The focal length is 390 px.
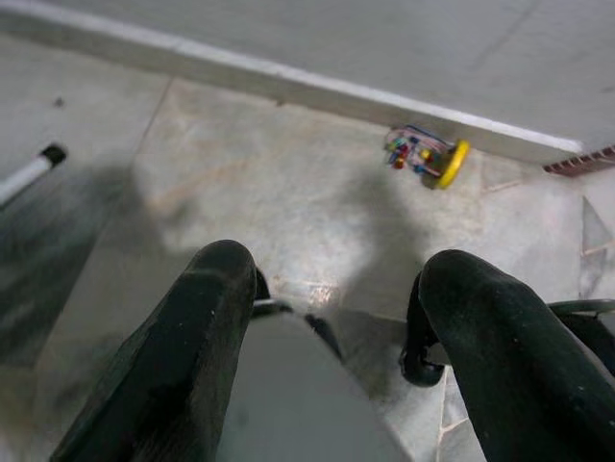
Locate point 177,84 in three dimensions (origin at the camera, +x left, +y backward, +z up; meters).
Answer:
(0.218, -0.635, 0.238)

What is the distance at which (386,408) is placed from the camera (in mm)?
627

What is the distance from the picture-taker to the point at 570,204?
0.71 m

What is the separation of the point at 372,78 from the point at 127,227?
434 millimetres

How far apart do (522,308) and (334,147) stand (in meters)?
0.61

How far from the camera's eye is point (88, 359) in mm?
578

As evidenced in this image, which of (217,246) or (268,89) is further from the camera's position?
(268,89)

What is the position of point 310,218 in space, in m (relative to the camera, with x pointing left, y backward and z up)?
(-0.001, -0.646, 0.019)

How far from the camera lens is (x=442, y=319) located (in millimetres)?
92

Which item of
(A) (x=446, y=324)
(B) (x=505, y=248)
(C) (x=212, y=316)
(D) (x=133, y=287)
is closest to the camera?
(C) (x=212, y=316)

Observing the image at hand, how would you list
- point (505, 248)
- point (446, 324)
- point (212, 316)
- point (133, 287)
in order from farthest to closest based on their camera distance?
1. point (505, 248)
2. point (133, 287)
3. point (446, 324)
4. point (212, 316)

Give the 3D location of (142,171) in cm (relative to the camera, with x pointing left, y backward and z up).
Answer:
(26.7, -61.8, 9.2)

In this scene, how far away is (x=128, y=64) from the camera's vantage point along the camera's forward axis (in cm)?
61.6

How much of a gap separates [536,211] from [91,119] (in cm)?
77.4

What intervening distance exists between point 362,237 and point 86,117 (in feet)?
1.58

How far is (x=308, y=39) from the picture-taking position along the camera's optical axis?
494 mm

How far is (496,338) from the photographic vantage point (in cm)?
7.0

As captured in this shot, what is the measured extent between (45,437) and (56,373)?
0.291 feet

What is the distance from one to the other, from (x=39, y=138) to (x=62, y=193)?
94mm

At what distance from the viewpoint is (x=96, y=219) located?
599 mm

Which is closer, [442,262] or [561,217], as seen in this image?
[442,262]

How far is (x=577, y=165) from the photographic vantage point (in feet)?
2.14
